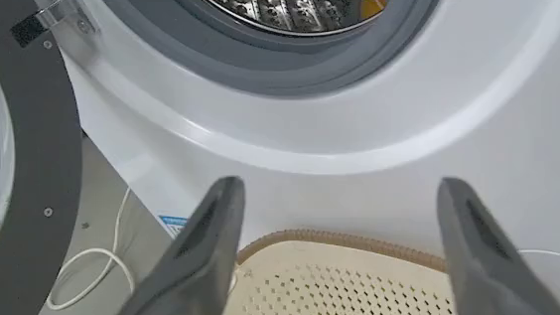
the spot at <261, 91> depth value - 17.9in.
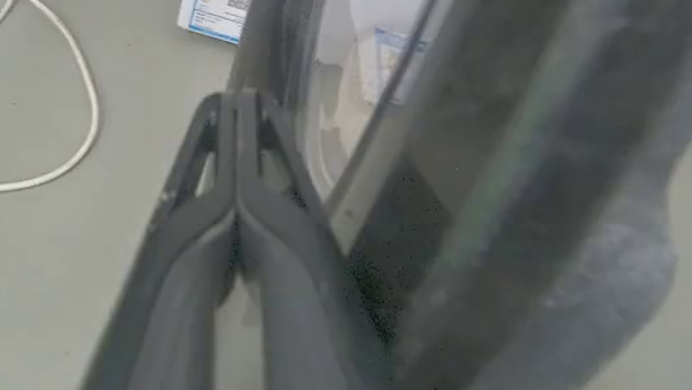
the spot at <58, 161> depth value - 25.9in.
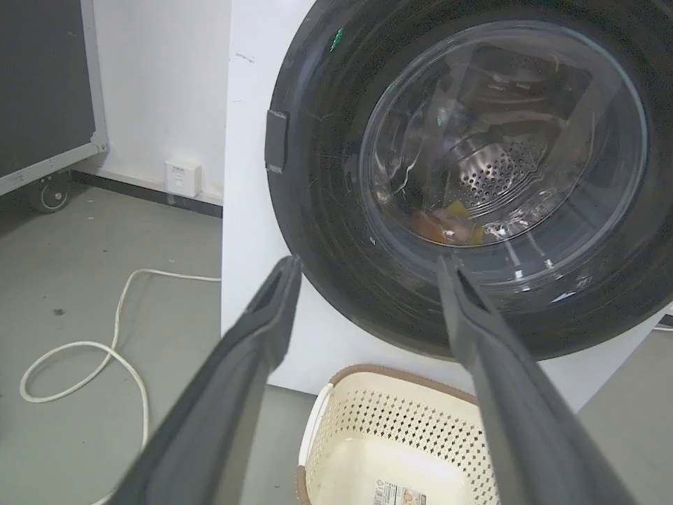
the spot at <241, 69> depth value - 14.1in.
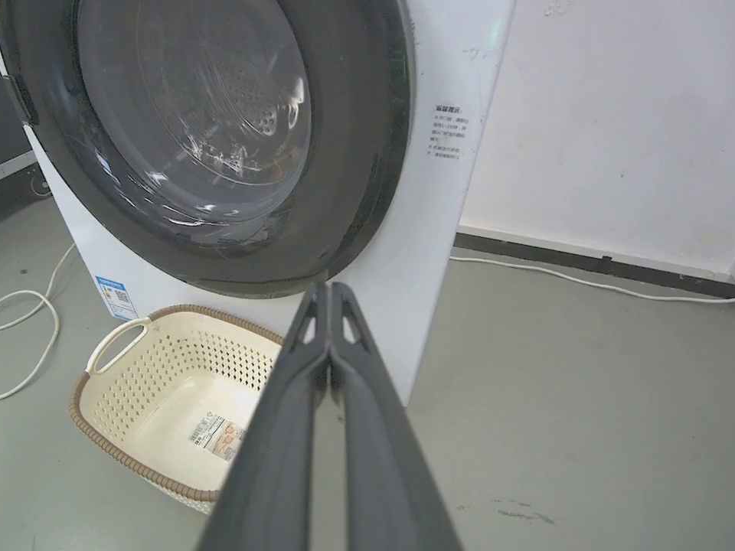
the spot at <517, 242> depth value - 38.5in.
